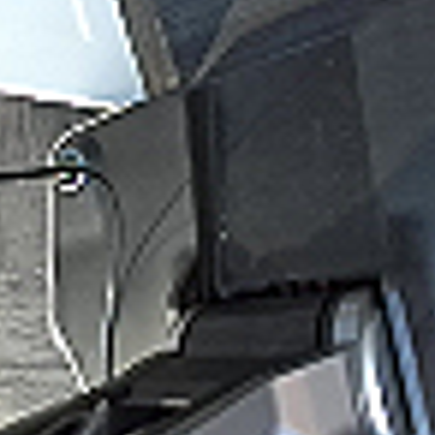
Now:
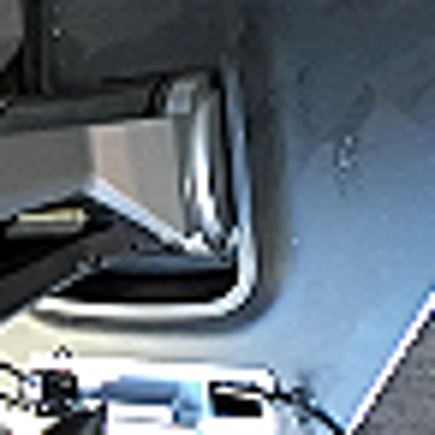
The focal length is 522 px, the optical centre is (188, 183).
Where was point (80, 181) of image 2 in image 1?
[270, 432]
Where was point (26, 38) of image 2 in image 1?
[201, 248]
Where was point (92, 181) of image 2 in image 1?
[279, 430]
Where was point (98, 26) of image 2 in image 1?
[261, 234]
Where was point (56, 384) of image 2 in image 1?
out of view
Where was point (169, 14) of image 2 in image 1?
[325, 223]
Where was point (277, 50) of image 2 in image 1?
[434, 262]
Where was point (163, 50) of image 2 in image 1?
[323, 256]
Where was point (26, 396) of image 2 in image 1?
out of view
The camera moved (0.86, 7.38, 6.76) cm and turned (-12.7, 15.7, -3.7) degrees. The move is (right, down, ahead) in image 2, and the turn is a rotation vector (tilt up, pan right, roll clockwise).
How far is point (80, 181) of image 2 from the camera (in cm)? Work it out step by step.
In image 1: (270, 432)
Lens distortion: small
With the camera's turn undone = (270, 432) rotated by (12.7, -15.7, 3.7) degrees = (113, 301)
Parallax in y = 301 - 181 = 120 px
Pixels from centre = 301 - 183 = 118 px
Depth = (focal length * move down - pixels from centre * move ahead) / parallax = (522 * 7.38 - 118 * 6.76) / 120 = (3852.36 - 797.68) / 120 = 3054.68 / 120 = 25.5 cm
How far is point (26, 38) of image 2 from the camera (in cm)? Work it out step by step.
In image 1: (201, 248)
Lens distortion: small
With the camera's turn undone = (201, 248) rotated by (12.7, -15.7, 3.7) degrees = (54, 127)
Parallax in y = 127 - 38 = 89 px
Pixels from centre = 127 - 183 = -56 px
Depth = (focal length * move down - pixels from centre * move ahead) / parallax = (522 * 7.38 - (-56) * 6.76) / 89 = (3852.36 - (-378.56)) / 89 = 4230.92 / 89 = 47.5 cm
